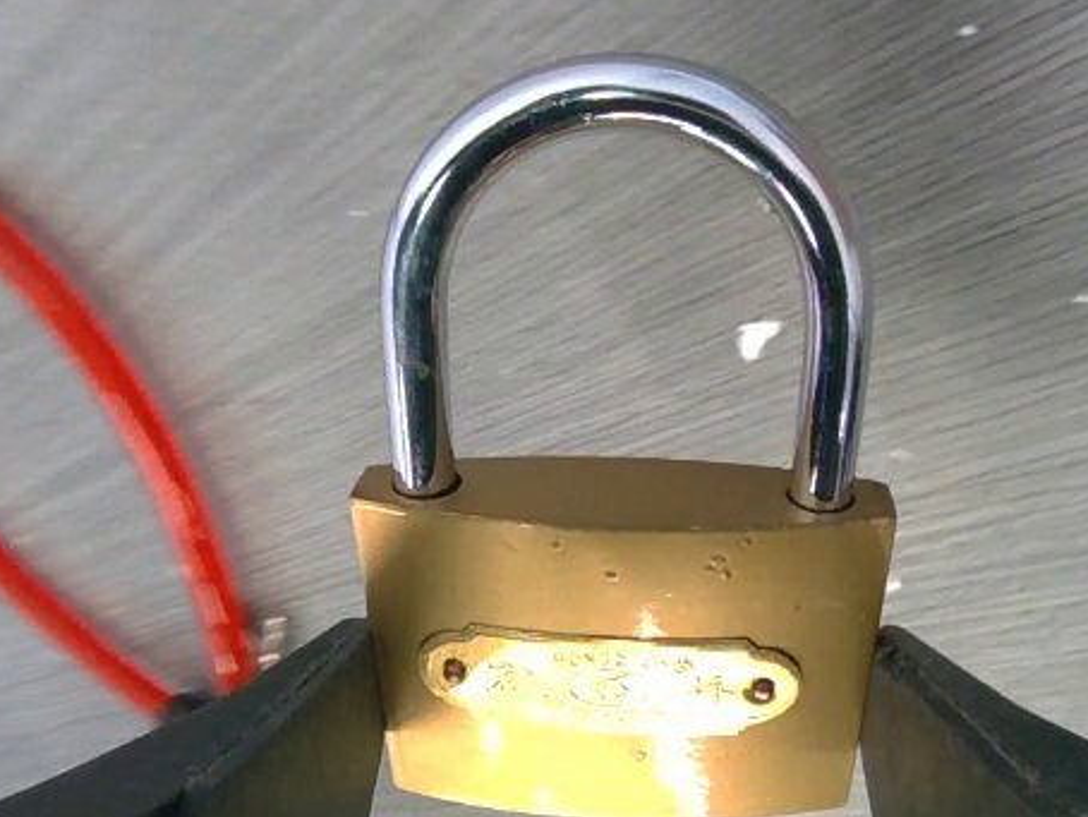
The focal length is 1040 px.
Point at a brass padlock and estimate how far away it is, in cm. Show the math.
Location: (626, 604)
Endpoints: (394, 438), (856, 438)
Apparent span = 856 - 394 = 462 px
Actual span ~ 5.5 cm
Depth = focal length * actual span / apparent span = 1040 * 5.5 / 462 = 12.4 cm
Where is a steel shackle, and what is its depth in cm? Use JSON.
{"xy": [605, 89], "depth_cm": 10.4}
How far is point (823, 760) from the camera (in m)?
0.14
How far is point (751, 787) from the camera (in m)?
0.14
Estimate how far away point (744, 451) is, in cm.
22.5
